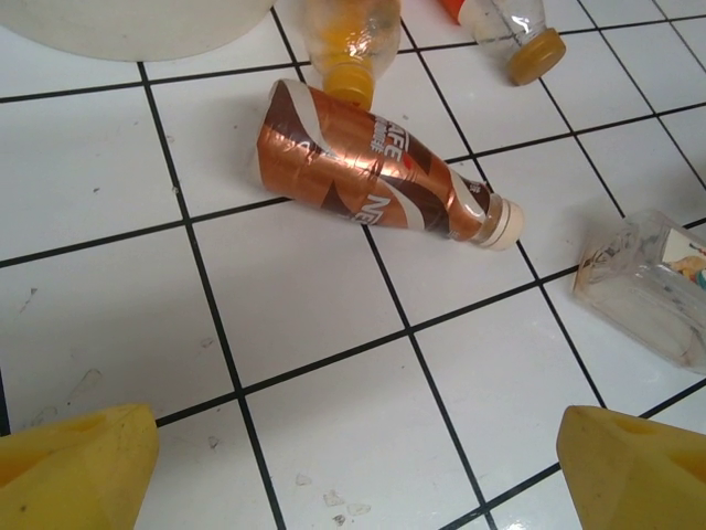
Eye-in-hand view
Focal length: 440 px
[INFO] estimated depth of the copper-labelled bottle near (375, 177): 0.23 m
[INFO] camera range to the surface at (575, 320): 0.28 m
[INFO] camera range to the surface at (76, 434): 0.08 m
[INFO] the surface at (584, 84) camera range: 0.37 m
[INFO] the surface at (302, 219) to the surface at (205, 487) depth separation: 0.06 m
